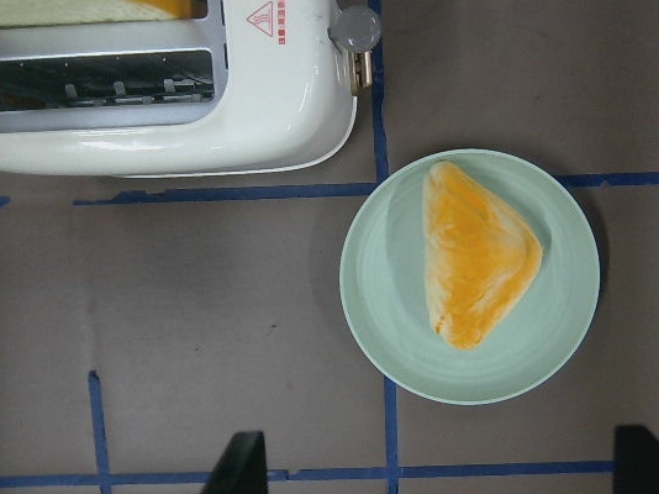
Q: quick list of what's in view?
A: white toaster, bread slice, pale green plate, triangular bread piece, blue tape, gripper tips
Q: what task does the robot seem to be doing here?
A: Looks like it's moving bread between the toaster and the plate.
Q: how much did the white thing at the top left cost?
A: Can't tell its price from the photo.
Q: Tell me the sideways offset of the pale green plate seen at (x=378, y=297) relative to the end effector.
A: Left 26 mm.
